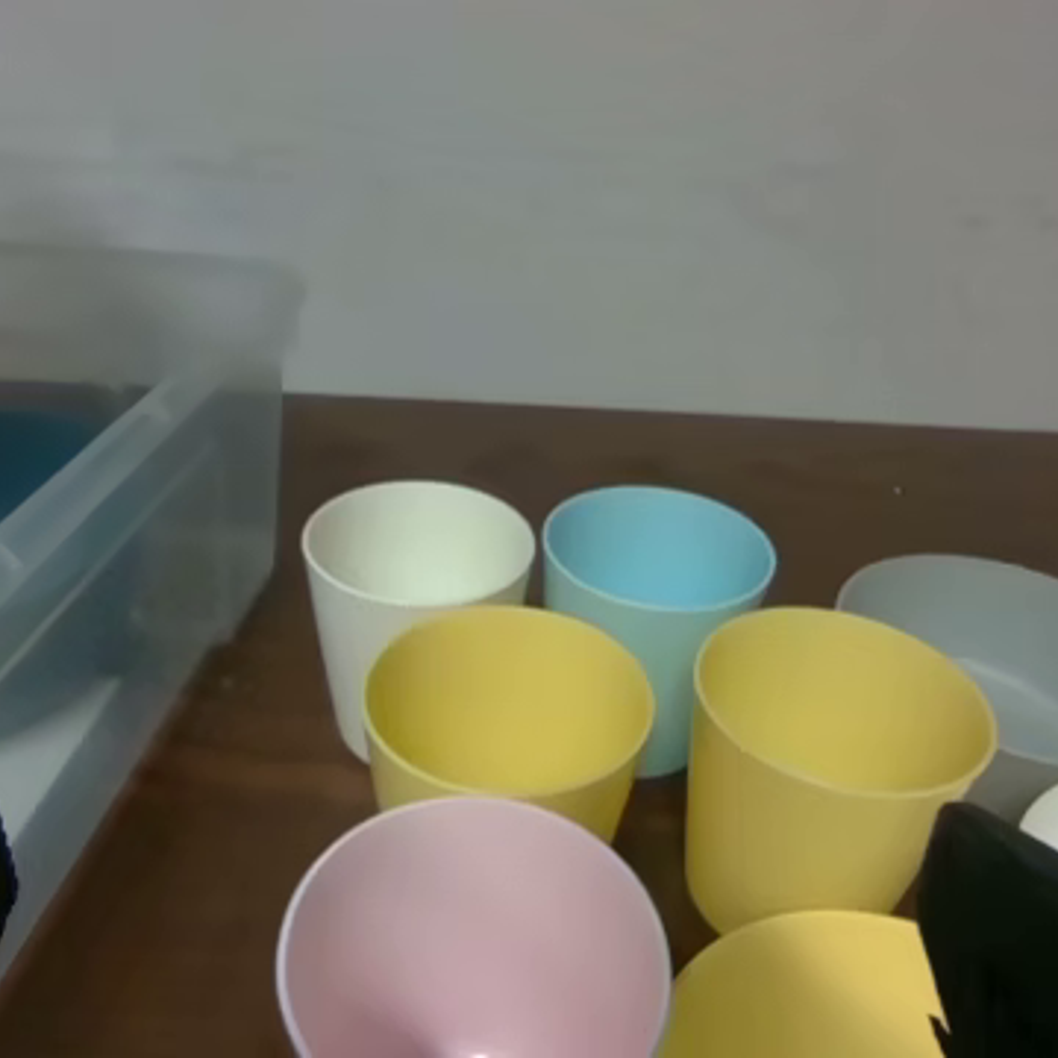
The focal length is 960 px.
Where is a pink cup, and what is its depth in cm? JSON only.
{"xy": [474, 941], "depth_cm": 23.0}
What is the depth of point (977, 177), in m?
0.524
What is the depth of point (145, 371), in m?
0.421
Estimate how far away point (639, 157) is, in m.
0.530
